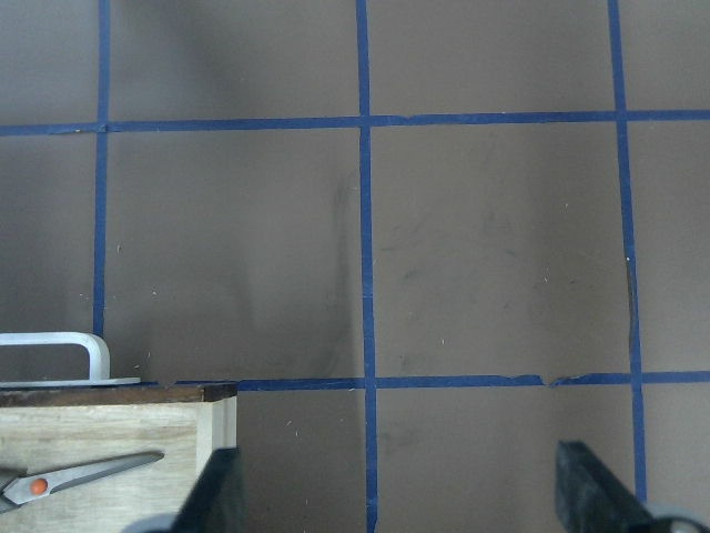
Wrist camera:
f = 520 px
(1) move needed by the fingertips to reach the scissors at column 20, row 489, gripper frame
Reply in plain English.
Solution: The displacement from the fingertips to the scissors at column 20, row 489 in the end-effector frame is 236mm left, 106mm down and 165mm forward.
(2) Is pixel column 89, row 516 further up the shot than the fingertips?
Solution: No.
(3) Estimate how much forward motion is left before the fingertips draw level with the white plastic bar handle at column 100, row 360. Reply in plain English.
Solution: Along the tool axis, the white plastic bar handle at column 100, row 360 sits beyond the tool tip by 160mm.
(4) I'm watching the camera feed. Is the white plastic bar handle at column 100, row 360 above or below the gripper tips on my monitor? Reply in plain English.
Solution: The white plastic bar handle at column 100, row 360 appears above the gripper tips in the shot.
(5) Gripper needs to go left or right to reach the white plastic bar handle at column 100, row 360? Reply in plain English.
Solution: Compared with the jaws, the white plastic bar handle at column 100, row 360 is off to the left.
